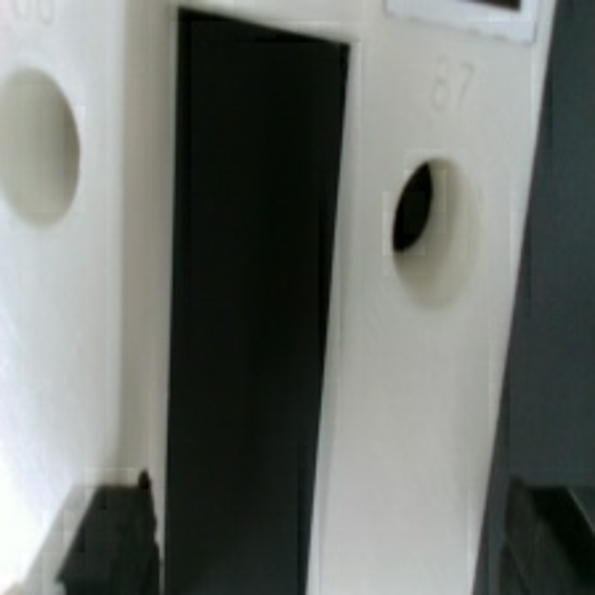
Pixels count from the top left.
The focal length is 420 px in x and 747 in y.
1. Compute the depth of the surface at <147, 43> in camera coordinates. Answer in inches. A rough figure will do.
3 in
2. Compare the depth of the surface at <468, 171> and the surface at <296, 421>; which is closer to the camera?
the surface at <468, 171>
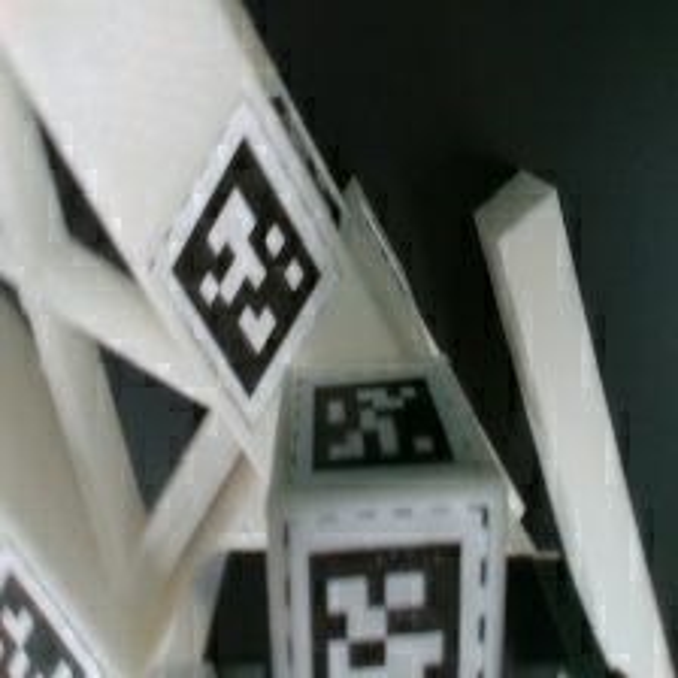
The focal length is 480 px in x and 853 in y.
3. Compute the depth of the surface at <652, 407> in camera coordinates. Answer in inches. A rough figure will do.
8 in
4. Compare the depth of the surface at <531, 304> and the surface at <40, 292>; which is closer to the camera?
the surface at <40, 292>
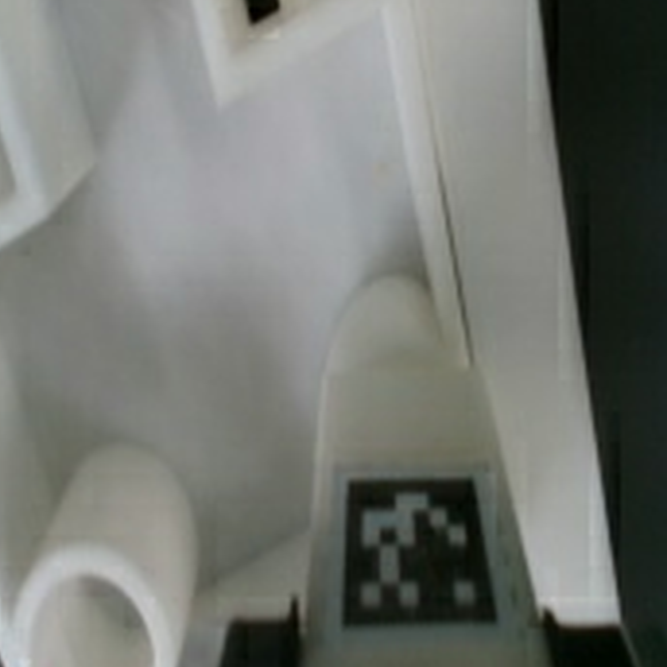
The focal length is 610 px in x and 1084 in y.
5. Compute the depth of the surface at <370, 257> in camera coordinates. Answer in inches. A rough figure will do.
6 in
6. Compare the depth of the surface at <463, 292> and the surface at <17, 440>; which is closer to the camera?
the surface at <463, 292>
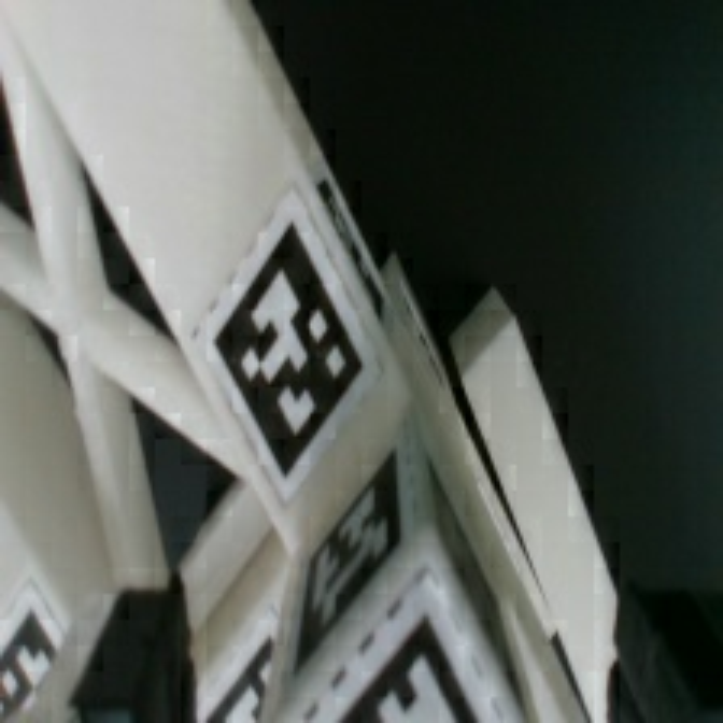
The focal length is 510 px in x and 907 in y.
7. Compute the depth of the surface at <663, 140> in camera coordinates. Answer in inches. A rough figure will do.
7 in
